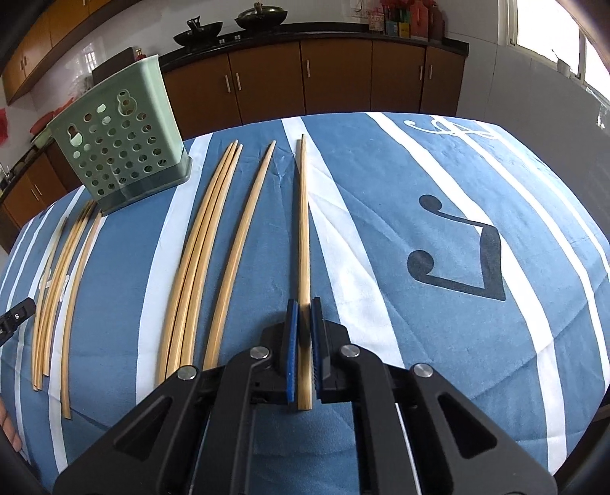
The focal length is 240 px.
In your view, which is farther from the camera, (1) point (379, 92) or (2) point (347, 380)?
(1) point (379, 92)

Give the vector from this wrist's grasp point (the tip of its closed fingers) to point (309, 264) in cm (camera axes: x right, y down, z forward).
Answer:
(0.2, -2.6, 1.9)

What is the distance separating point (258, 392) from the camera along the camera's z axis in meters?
0.060

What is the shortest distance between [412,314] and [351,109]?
1441 millimetres

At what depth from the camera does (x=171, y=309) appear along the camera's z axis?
128mm

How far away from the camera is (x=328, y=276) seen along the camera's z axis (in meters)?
0.144

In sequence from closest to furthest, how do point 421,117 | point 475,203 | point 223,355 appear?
point 223,355
point 475,203
point 421,117

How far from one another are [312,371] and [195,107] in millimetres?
1397

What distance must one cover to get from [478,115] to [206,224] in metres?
1.778

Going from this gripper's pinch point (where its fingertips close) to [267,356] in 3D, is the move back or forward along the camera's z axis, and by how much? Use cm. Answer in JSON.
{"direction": "back", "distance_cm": 5.7}

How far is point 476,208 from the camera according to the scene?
6.91 inches

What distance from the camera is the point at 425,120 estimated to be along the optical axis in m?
0.306

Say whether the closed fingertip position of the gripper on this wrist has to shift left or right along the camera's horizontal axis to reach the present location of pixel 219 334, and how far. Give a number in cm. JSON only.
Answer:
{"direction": "left", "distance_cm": 4.9}

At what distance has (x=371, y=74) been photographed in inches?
41.85

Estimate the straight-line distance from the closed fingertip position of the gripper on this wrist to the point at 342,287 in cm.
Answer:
2.6

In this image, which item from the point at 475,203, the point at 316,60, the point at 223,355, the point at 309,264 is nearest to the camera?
the point at 223,355

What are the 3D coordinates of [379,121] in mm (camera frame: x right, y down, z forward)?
(107, -182, 293)

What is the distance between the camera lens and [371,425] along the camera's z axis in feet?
0.139

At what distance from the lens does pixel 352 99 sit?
1188mm

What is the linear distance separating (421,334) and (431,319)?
12 millimetres

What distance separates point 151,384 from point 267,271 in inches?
4.21

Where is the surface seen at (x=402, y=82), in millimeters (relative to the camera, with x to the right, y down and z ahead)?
(606, -1026, 1108)

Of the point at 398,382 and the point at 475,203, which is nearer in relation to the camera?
the point at 398,382

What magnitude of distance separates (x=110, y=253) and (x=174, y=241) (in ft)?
0.266

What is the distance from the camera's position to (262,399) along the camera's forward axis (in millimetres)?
61

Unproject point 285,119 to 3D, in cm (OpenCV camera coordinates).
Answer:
(-2.8, -18.5, 30.4)

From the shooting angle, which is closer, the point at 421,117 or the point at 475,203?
the point at 475,203
